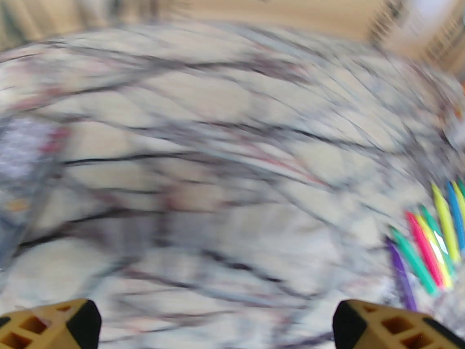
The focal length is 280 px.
fingertips → the pink pen at pixel (430, 258) (millimetres): 311
